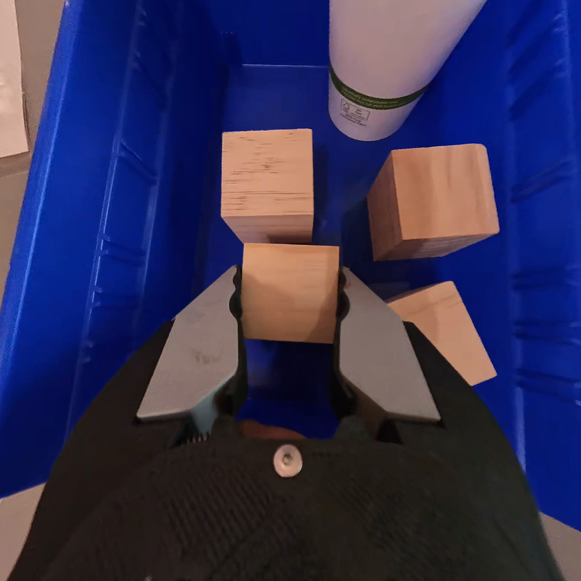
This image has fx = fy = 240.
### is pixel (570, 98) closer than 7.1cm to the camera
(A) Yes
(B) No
B

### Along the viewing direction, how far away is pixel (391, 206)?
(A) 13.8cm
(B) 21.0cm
A

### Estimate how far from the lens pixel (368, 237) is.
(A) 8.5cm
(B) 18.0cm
B

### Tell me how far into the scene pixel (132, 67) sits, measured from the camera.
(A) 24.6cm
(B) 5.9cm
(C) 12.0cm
C

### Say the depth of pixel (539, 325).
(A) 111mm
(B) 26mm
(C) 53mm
A

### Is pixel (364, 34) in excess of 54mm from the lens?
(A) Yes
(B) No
A

